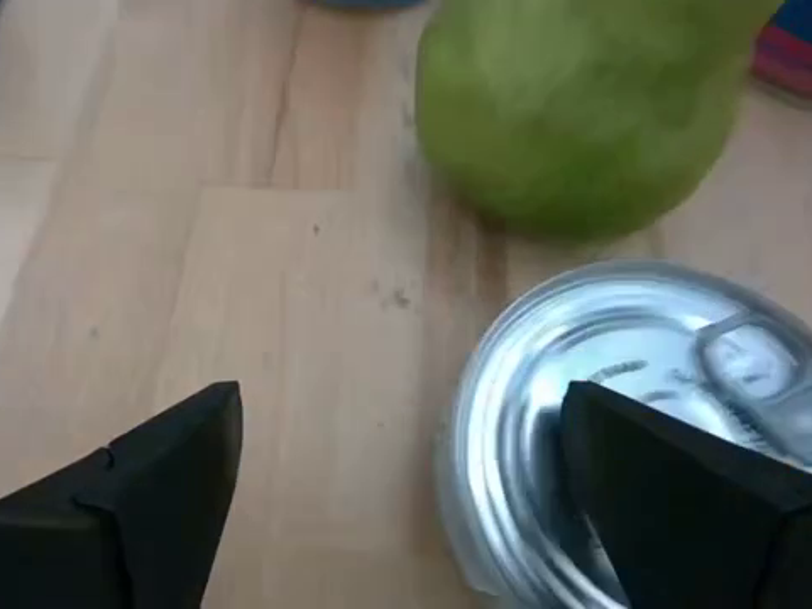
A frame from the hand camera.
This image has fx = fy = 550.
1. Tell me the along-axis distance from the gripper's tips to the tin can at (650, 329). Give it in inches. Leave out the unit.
0.5
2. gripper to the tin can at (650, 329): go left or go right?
right
